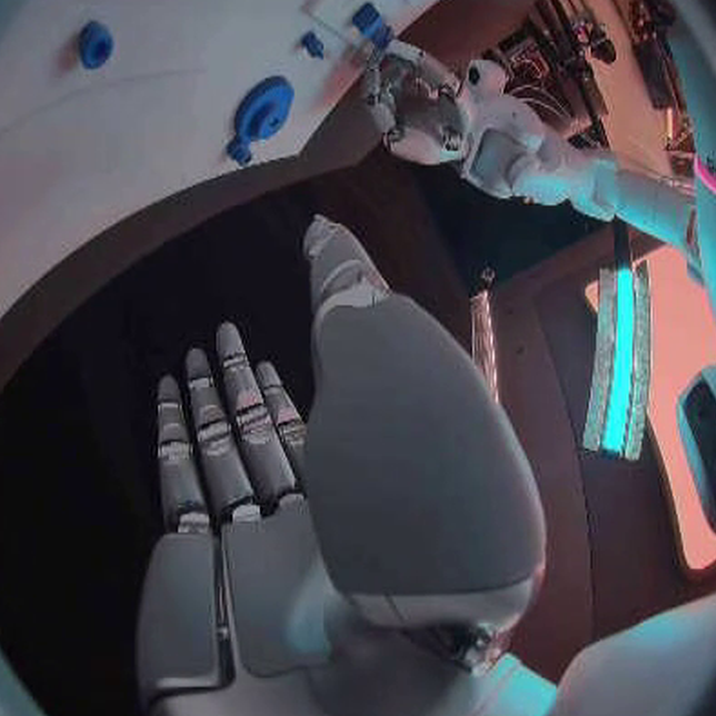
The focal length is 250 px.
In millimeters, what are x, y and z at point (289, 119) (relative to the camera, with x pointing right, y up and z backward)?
(-77, 225, -228)

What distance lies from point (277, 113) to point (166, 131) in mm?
102

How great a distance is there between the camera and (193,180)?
18.3 cm

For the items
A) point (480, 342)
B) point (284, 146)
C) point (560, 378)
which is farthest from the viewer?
point (480, 342)

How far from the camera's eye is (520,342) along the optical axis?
2156 mm

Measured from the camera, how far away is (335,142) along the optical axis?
1.376 ft

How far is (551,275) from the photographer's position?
231.4 cm

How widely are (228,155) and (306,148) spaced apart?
0.197 meters

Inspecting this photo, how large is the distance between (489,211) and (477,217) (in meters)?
0.169

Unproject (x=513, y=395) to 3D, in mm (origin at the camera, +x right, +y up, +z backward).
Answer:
(1377, -268, -1929)

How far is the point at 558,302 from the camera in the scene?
2088mm

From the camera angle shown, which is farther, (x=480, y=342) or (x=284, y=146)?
(x=480, y=342)

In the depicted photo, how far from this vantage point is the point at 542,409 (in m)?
1.697

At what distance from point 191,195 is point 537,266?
3.450 metres

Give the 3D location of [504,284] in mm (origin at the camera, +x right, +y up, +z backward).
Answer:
(1822, 718, -2697)

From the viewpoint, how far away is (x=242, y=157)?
19.2 cm

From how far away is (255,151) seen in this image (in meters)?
0.232

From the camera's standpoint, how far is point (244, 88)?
0.136 m

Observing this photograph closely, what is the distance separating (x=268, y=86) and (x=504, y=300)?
3045 mm

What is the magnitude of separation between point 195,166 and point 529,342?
104.83 inches

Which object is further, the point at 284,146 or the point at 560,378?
the point at 560,378

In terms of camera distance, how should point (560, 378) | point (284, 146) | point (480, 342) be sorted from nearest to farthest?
point (284, 146), point (560, 378), point (480, 342)
